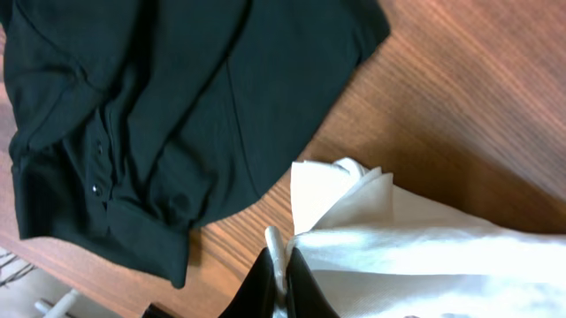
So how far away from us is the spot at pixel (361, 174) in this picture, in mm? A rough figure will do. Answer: 200 mm
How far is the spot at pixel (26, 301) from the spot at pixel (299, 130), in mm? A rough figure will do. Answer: 2127 mm
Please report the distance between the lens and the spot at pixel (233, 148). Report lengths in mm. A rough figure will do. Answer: 217 mm
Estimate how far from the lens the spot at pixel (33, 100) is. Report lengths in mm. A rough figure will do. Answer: 217 mm
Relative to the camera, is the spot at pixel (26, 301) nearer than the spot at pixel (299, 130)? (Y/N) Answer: N
